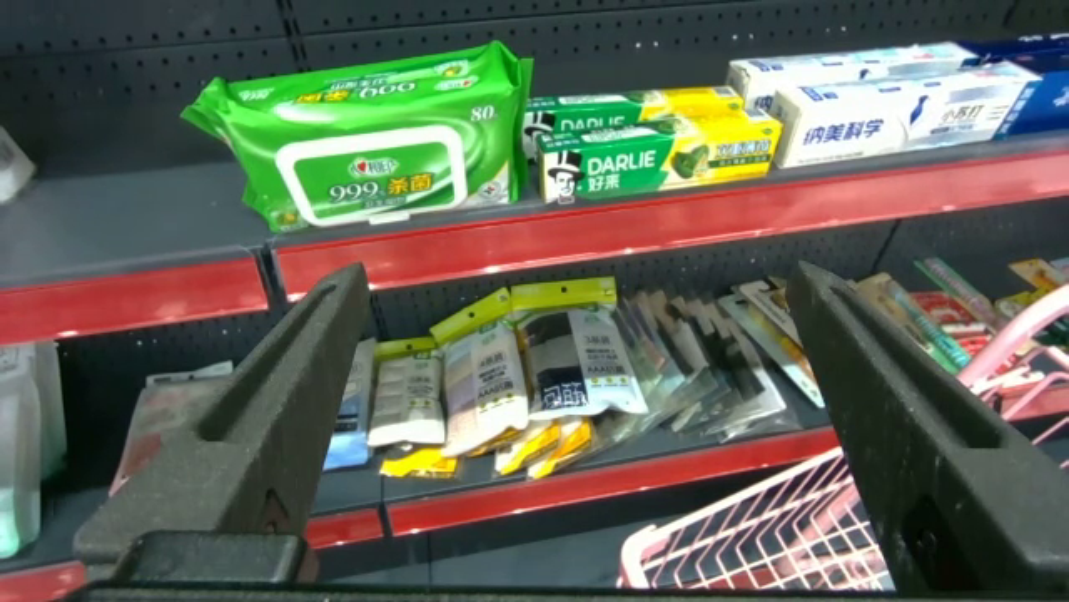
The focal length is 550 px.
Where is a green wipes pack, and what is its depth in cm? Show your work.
Position in the image: (373, 142)
Edges: (237, 158), (520, 121)
Apparent size = √((520 − 237)² + (158 − 121)²) = 285 px
True size ≈ 18.5 cm
Distance from the camera = focal length × true size / apparent size = 550 × 18.5 / 285 = 35.7 cm
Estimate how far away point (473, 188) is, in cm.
39.9
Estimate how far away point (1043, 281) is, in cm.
108.7
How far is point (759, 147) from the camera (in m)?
0.449
